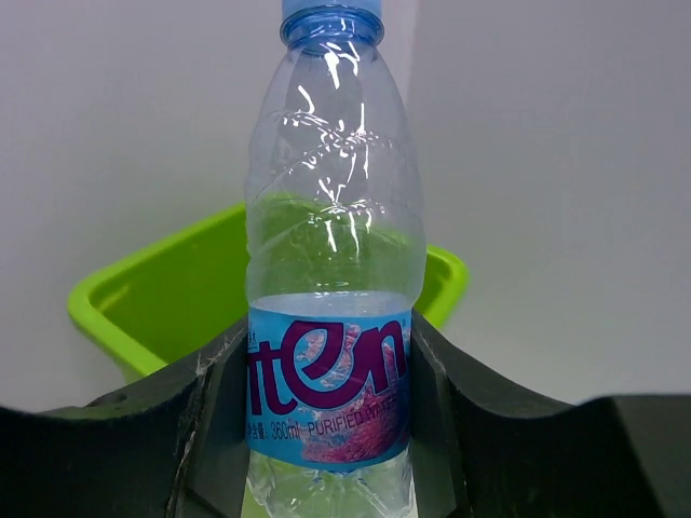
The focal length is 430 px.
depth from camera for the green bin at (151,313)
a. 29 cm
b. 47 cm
b
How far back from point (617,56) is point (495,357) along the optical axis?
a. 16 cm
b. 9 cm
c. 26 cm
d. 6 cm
c
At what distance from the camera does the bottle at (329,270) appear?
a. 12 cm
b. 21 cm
a
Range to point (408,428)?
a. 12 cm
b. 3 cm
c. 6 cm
a
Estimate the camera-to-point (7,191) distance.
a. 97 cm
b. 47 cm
b
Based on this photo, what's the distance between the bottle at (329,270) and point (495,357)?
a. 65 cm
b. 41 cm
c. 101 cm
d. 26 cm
a
